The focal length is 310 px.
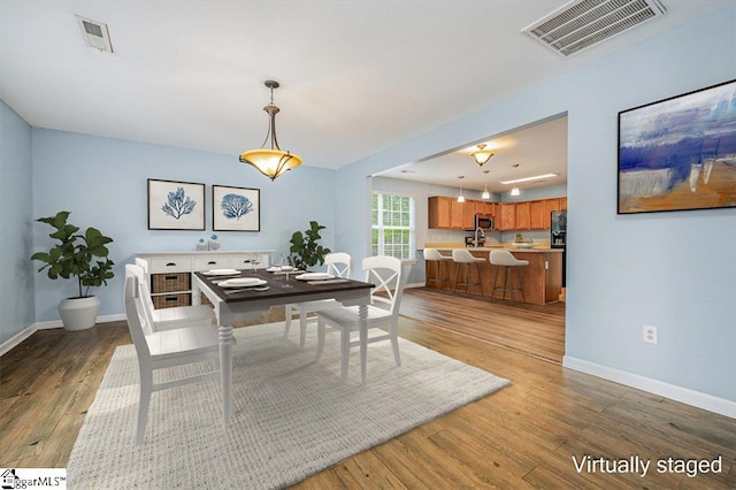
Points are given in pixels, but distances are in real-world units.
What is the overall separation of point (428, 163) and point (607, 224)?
11.8 ft

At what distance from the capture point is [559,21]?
1965 mm

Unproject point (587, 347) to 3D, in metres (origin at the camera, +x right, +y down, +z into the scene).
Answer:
(1.74, 0.82, 2.46)

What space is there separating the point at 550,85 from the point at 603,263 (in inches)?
61.6

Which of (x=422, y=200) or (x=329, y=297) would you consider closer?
(x=329, y=297)

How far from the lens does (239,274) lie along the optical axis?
2.77 m

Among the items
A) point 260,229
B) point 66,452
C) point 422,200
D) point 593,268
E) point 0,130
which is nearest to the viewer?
point 66,452

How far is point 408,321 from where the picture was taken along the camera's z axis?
4.04 metres

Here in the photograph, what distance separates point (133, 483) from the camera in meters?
1.32

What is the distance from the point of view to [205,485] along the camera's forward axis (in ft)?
4.29

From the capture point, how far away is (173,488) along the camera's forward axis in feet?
4.25

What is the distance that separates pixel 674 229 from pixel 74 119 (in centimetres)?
573

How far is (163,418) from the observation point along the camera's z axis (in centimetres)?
182

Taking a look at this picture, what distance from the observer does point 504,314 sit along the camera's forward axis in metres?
4.45

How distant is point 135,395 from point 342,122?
319 centimetres

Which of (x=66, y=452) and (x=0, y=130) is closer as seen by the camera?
(x=66, y=452)

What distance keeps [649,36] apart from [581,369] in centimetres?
245

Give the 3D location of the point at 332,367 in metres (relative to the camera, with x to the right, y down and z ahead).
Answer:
(-0.29, 1.01, 2.55)

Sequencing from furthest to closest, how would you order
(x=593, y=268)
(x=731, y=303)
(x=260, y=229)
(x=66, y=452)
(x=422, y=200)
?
(x=422, y=200), (x=260, y=229), (x=593, y=268), (x=731, y=303), (x=66, y=452)

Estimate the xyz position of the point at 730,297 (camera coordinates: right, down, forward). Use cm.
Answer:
(217, 31, 185)

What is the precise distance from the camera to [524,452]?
5.03 feet

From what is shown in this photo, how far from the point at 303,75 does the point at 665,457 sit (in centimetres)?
335

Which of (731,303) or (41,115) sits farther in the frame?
(41,115)
